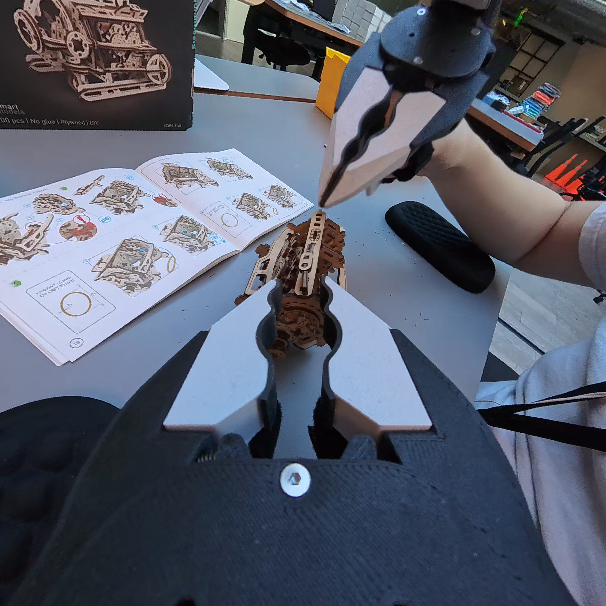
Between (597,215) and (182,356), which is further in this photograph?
(597,215)

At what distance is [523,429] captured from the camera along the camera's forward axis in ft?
0.682

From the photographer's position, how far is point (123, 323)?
0.550 ft

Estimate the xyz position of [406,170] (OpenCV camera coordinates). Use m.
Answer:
(0.087, -0.111, 0.214)

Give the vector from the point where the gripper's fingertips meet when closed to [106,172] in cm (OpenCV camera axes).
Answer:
(-17.9, -10.6, 8.0)

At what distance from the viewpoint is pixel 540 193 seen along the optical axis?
1.045 feet

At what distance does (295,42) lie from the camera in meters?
2.310

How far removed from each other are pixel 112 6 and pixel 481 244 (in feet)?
1.606

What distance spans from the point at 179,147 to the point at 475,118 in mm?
1748

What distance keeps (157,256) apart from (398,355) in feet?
0.642

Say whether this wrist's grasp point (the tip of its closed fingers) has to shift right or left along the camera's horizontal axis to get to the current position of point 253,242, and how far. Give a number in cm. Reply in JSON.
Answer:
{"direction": "left", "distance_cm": 5.0}

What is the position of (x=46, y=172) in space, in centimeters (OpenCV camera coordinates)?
(-22.2, -11.2, 22.0)

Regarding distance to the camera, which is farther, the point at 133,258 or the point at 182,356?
the point at 133,258

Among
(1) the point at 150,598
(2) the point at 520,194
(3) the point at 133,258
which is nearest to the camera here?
(1) the point at 150,598

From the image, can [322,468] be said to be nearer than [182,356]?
Yes

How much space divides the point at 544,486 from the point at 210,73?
0.743 m

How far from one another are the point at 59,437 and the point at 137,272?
113 millimetres

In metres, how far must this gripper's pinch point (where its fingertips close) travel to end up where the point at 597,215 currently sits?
0.367

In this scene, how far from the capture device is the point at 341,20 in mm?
2489

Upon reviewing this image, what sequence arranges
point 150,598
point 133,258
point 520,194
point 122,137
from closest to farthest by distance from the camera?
point 150,598 < point 133,258 < point 122,137 < point 520,194

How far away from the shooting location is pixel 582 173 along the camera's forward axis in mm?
4781

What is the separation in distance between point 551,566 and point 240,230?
26.3 cm

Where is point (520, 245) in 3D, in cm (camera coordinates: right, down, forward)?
(29.6, -7.9, 34.7)

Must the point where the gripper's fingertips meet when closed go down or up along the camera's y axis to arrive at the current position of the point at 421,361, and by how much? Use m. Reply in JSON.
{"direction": "down", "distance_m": 0.033}

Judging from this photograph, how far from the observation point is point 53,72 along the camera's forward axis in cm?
22.6

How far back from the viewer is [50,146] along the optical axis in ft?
0.784

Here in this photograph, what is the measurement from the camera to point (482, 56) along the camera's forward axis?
16.8 centimetres
